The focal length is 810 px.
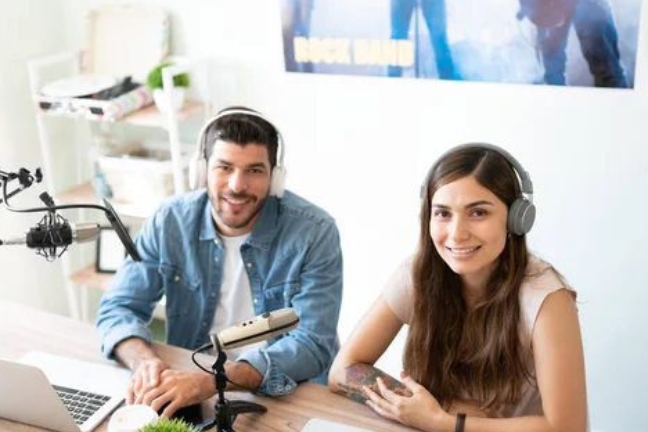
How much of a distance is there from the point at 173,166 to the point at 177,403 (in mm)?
1484

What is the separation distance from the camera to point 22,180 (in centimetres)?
170

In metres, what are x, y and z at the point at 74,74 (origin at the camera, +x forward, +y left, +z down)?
(3.26, 1.02, -0.58)

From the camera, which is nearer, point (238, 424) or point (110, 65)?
point (238, 424)

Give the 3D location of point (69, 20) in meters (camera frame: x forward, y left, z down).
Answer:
(3.26, 1.04, -0.80)

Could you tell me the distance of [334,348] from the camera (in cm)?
205

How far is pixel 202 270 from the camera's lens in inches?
79.3

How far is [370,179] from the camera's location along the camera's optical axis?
9.49ft

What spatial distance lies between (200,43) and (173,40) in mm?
126

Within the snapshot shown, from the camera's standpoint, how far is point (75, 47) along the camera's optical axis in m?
3.30

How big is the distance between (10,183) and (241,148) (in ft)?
6.10

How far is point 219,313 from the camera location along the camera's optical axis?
206 centimetres

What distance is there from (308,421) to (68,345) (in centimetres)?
66

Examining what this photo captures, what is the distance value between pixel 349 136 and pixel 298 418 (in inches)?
57.5

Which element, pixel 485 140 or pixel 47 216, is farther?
pixel 485 140

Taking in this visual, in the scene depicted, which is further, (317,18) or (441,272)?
(317,18)

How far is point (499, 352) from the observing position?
5.44 feet

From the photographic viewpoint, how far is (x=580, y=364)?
5.11ft

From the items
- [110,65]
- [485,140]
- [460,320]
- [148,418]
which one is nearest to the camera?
[148,418]

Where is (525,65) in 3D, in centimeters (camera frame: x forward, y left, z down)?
(249, -62, -46)

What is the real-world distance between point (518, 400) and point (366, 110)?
4.57ft

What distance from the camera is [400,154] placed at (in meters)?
2.81

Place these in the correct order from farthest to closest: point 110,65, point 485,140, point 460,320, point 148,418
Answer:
point 110,65, point 485,140, point 460,320, point 148,418
